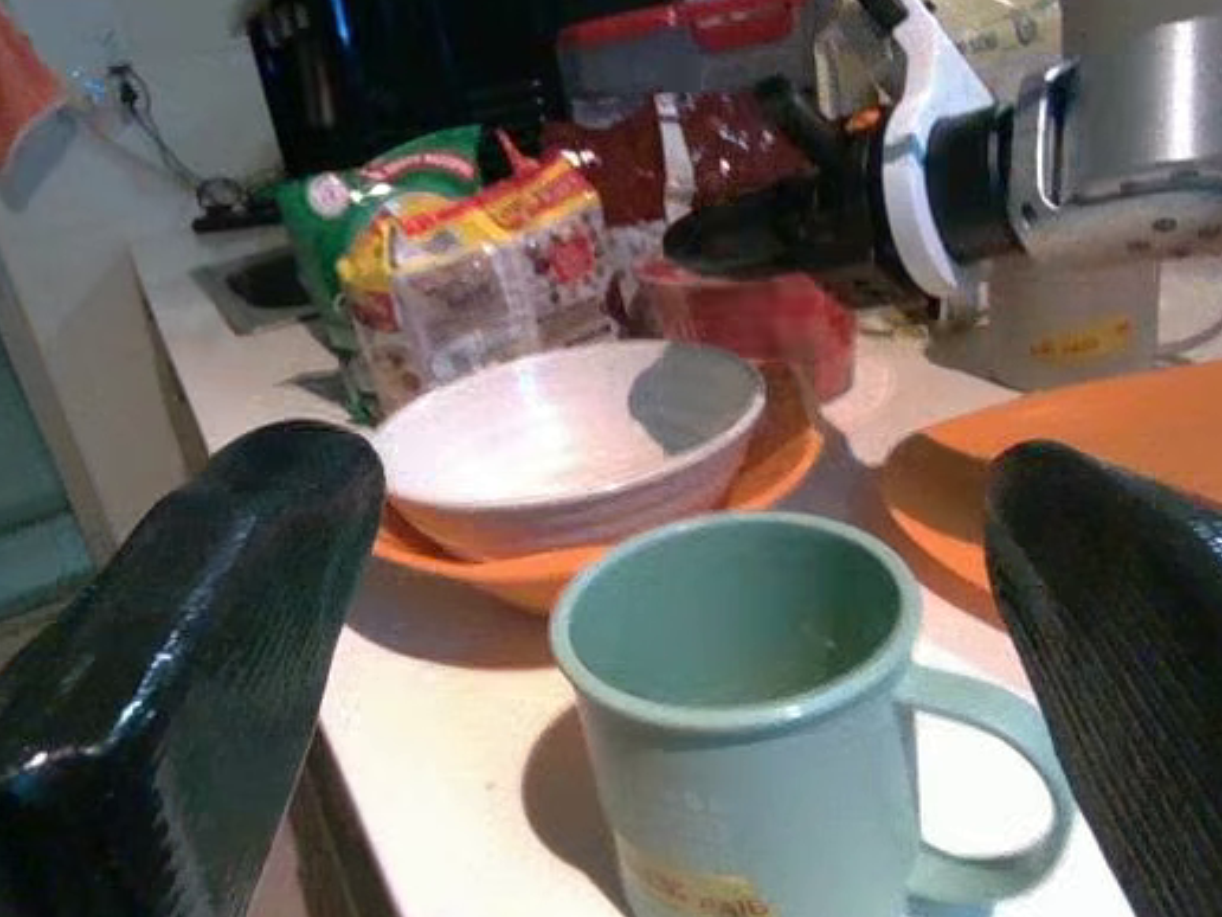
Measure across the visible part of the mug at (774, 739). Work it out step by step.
Real size ≈ 8.7 cm
Opposite edges: (603, 806), (950, 672)
Apparent size = √((950 − 603)² + (806 − 672)²) = 372 px
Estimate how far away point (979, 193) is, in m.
0.287
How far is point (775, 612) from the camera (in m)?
0.264
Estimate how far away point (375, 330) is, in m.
0.538
